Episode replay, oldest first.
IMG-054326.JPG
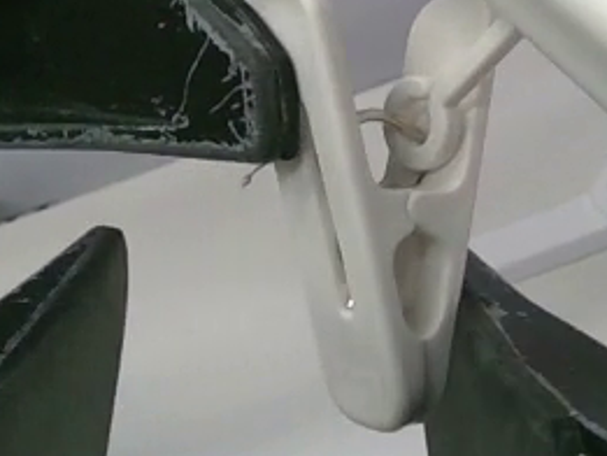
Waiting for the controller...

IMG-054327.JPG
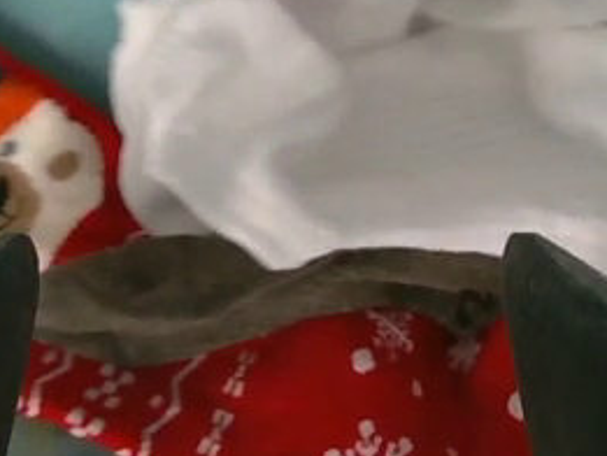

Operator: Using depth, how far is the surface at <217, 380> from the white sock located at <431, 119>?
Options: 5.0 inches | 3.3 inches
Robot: 3.3 inches
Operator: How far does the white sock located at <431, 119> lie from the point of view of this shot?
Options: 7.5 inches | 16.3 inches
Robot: 7.5 inches
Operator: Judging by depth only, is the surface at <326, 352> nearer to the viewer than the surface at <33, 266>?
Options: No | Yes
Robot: No
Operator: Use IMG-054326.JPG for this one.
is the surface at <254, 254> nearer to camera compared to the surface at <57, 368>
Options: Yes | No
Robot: No
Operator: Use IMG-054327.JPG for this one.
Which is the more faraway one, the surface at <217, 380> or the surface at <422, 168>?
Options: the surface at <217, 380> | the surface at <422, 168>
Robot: the surface at <217, 380>
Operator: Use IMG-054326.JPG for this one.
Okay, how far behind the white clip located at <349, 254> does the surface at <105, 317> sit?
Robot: 1.0 inches.
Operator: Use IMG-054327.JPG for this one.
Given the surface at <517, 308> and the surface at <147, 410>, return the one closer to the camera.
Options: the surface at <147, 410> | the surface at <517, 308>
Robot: the surface at <517, 308>
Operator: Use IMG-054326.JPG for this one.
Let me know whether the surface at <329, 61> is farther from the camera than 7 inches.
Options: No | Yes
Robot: No
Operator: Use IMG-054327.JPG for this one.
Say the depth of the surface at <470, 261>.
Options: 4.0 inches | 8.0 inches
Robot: 8.0 inches
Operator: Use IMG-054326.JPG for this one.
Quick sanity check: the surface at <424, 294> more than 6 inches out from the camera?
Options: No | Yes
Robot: No
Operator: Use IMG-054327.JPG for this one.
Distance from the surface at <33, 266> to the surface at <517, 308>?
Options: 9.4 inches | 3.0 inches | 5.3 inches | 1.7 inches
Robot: 3.0 inches
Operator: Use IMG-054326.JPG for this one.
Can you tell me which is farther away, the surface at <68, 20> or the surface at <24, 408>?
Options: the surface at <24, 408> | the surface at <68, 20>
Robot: the surface at <68, 20>
